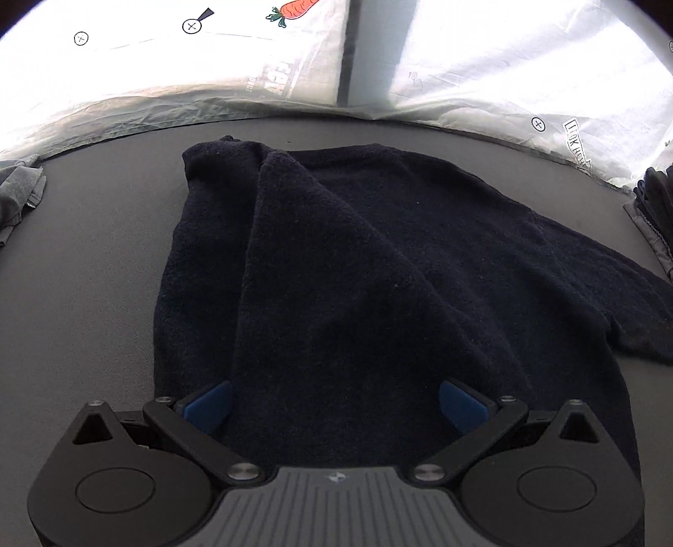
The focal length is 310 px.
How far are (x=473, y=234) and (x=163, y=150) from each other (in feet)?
1.247

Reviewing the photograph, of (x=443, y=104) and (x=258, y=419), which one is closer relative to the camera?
(x=258, y=419)

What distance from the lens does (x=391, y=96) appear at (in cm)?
38.7

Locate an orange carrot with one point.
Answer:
(294, 9)

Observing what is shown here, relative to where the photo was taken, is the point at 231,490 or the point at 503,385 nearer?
the point at 231,490

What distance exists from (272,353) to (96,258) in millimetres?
208

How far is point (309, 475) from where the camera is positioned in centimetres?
6.0

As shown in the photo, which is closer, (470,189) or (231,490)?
(231,490)

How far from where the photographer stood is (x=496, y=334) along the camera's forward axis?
0.195 metres

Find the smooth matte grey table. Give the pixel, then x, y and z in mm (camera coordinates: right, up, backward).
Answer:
[84, 294], at (-210, 10, -202)

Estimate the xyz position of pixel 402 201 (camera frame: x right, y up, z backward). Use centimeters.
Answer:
(6.3, 10.0, -28.4)

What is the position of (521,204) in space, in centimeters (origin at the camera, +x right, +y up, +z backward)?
(21.3, 11.7, -30.2)

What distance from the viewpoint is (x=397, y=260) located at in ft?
0.593

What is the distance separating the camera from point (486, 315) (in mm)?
206

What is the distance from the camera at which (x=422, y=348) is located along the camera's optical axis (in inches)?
6.44

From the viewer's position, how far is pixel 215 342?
6.69 inches

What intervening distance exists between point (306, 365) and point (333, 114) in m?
0.386

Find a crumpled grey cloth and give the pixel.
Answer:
(18,189)

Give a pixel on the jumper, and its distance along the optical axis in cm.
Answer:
(358, 274), 17.6 cm

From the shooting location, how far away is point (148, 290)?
212 mm
